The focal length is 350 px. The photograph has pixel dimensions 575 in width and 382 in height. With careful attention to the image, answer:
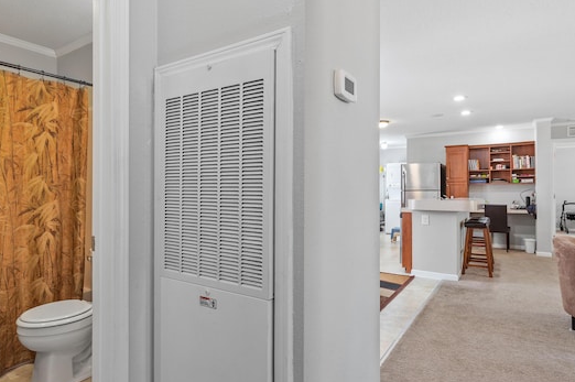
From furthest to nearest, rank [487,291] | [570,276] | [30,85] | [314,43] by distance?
[487,291] > [570,276] > [30,85] > [314,43]

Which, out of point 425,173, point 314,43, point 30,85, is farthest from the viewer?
point 425,173

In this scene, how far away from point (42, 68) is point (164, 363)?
8.96 feet

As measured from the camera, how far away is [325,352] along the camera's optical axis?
1.10m

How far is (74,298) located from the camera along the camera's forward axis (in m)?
2.49

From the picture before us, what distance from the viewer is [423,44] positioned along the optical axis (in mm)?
3209

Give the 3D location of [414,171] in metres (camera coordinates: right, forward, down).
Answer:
(2.67, 7.62, -0.41)

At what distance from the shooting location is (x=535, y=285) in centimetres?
436

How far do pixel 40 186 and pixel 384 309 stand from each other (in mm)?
3124

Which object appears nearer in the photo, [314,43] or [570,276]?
[314,43]

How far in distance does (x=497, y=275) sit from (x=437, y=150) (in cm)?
373

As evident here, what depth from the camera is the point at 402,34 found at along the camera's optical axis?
302 centimetres

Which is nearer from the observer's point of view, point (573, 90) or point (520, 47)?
point (520, 47)

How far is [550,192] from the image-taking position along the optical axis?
6.42 meters

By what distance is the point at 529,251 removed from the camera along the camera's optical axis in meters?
6.74

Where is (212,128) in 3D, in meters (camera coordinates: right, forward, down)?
(-0.25, 1.16, -0.20)

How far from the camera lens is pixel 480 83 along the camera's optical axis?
14.2 ft

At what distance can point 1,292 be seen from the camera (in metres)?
2.18

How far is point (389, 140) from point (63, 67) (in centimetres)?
742

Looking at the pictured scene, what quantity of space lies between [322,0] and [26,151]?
2.22 m

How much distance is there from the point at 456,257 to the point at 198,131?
14.2ft

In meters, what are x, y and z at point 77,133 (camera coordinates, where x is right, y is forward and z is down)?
(-1.53, 2.54, -0.41)

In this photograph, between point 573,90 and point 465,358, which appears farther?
point 573,90
